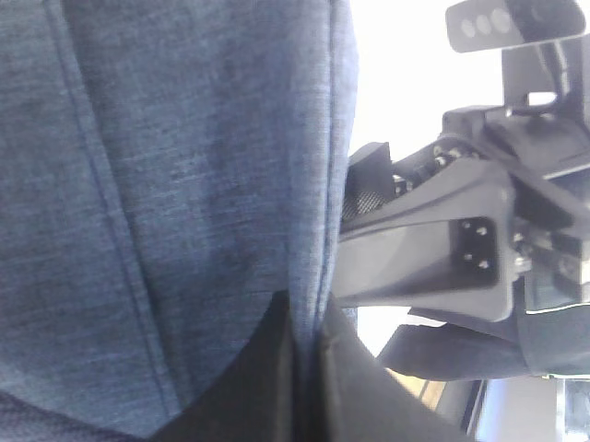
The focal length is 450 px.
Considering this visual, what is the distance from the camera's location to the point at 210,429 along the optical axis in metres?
0.063

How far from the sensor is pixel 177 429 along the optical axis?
6.3 cm

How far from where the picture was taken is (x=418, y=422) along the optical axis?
0.213ft

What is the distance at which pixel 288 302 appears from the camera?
108mm

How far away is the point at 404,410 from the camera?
0.224 feet

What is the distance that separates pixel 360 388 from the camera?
75mm

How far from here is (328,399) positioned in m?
0.073

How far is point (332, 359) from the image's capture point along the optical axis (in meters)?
0.084

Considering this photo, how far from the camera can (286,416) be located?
0.069m
